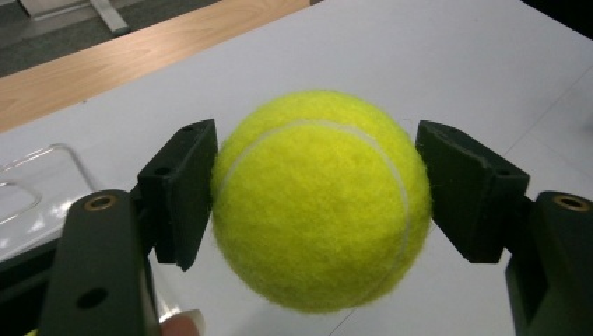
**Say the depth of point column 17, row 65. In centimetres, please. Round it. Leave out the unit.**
117

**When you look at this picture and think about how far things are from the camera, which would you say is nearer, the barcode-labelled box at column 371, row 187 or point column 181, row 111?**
Not in the image

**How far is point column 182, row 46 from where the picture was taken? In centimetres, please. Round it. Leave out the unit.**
37

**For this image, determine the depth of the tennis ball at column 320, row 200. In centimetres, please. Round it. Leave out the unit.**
8

